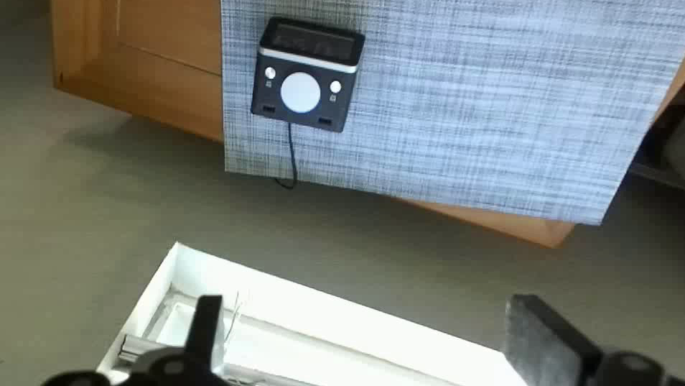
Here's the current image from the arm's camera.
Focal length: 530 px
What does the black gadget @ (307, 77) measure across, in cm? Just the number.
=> 9.6
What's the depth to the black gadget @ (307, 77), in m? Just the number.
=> 0.510
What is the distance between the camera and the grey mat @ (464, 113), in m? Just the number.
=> 0.562
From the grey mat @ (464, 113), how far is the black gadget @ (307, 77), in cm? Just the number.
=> 18.1
